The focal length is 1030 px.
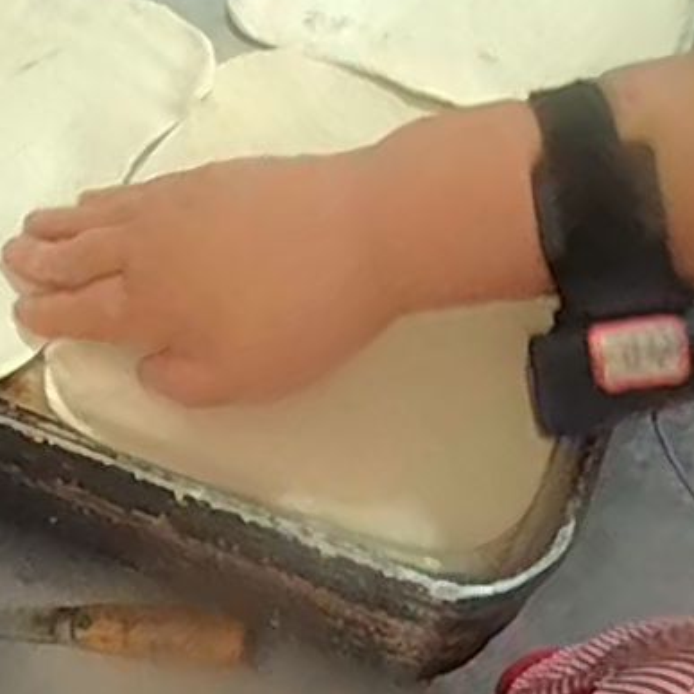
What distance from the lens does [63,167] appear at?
1.380 feet

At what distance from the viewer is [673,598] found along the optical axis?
131.5 cm

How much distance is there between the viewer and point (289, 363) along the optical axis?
1.082 feet

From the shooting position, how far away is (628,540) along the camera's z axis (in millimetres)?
1327

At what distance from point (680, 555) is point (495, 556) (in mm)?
1052

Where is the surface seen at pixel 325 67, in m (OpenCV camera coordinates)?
(-0.009, -0.120, 0.446)

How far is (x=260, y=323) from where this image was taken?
328 mm

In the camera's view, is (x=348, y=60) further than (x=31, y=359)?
Yes

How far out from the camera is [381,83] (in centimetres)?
43.8

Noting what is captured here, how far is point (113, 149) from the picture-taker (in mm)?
425

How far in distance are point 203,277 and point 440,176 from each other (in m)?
0.081

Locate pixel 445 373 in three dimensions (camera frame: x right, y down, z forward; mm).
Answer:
(35, 10, 363)

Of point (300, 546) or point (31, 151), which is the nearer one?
point (300, 546)

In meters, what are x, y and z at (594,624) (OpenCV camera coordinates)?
(0.319, 0.359, 1.318)

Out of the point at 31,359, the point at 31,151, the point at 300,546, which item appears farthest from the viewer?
the point at 31,151

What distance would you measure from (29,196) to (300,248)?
150mm

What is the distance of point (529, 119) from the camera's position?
31.2 cm

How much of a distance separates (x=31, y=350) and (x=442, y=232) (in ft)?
0.550

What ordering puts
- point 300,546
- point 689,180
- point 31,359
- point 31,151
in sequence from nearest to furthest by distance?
point 689,180 < point 300,546 < point 31,359 < point 31,151

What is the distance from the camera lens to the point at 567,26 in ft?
1.501

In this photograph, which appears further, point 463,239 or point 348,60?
point 348,60

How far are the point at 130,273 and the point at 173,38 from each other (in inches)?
5.95

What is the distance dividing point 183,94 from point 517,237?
190mm
